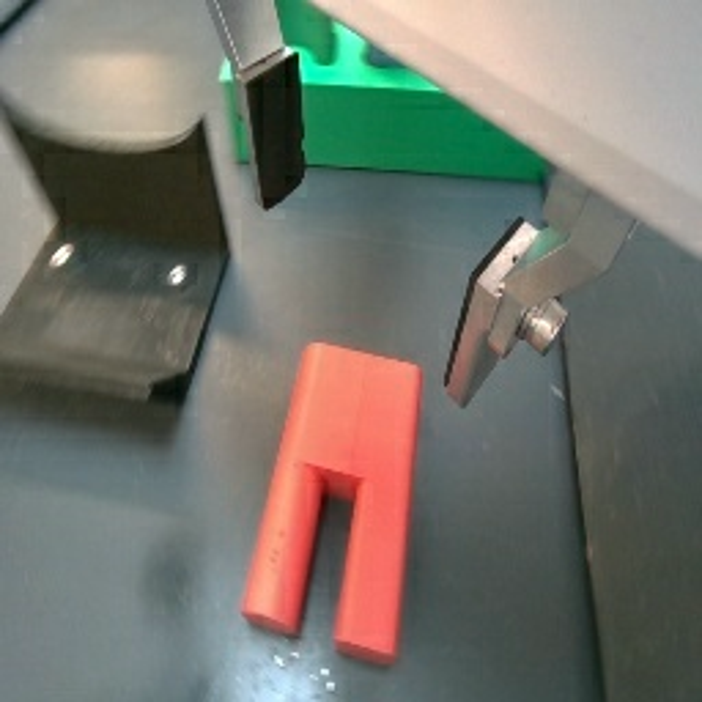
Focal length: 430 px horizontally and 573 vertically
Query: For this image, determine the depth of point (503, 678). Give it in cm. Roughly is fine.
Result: Along the camera's viewing axis, point (503, 678) is 18 cm out.
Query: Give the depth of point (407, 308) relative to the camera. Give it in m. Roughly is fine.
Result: Point (407, 308) sits 0.26 m from the camera.
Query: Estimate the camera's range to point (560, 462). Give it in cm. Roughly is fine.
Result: Point (560, 462) sits 22 cm from the camera.
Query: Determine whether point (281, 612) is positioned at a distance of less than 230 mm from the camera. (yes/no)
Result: Yes
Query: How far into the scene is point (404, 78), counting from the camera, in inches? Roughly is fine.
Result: Measured from the camera, point (404, 78) is 11 in away.
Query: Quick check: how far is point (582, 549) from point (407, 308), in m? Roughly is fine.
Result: As the crow flies, point (582, 549) to point (407, 308) is 0.13 m.
